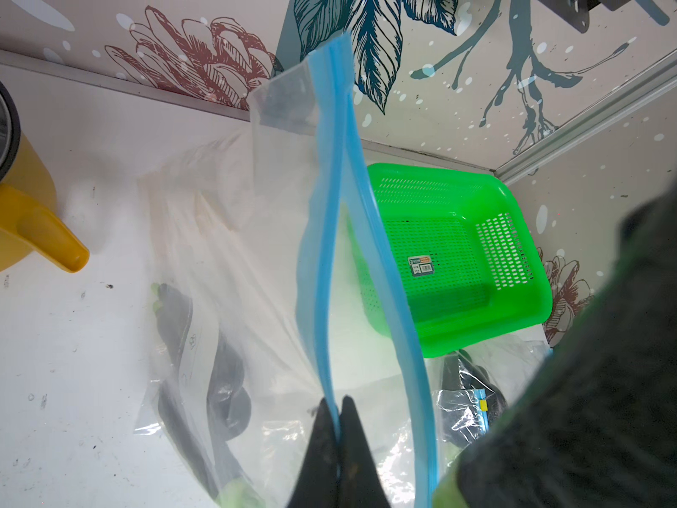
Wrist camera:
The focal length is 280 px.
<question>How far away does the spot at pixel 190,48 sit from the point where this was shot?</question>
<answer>395 millimetres</answer>
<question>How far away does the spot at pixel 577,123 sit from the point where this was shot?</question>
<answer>632 millimetres</answer>
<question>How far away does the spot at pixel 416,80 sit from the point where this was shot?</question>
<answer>502 millimetres</answer>
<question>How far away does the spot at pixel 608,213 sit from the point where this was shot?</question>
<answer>590 millimetres</answer>
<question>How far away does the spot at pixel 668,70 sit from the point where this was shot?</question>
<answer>512 millimetres</answer>
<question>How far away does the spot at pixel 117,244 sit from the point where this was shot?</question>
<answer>330 millimetres</answer>
